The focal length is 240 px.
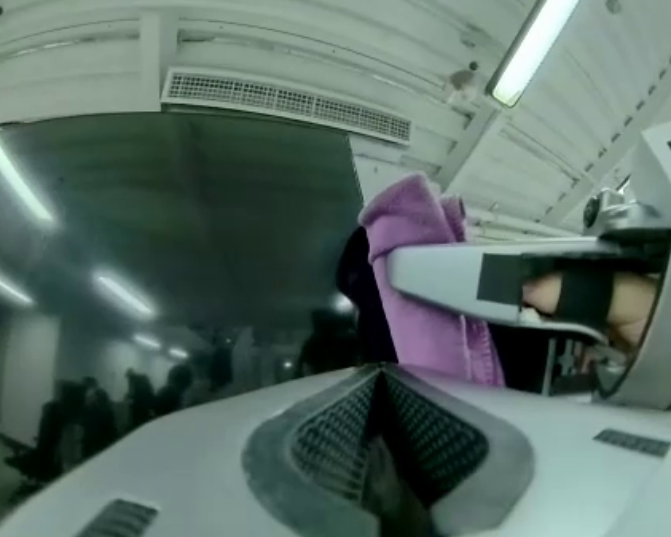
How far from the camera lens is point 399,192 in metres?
0.11

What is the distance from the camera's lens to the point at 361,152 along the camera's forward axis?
1.23 m

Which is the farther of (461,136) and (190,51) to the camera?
(461,136)

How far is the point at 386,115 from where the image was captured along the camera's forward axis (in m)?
1.10

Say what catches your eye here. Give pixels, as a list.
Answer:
- tube light [553,10]

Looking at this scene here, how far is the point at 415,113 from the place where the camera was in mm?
1276

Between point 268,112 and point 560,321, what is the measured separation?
1232 millimetres

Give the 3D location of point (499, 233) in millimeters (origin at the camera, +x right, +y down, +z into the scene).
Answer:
(1403, -283, 1751)

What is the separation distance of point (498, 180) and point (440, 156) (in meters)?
0.65

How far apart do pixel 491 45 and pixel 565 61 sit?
2.277 ft

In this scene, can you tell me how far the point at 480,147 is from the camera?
1.27 meters

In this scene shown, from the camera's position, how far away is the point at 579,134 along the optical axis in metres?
1.33

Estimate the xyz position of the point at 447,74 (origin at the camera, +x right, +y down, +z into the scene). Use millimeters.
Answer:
(630, -1156, 1054)

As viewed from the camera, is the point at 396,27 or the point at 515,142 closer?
the point at 396,27

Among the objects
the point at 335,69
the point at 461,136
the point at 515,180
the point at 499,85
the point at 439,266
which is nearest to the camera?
the point at 439,266

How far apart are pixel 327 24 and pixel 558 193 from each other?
9.262 ft

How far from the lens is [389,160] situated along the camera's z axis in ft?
4.21

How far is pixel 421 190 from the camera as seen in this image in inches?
4.32
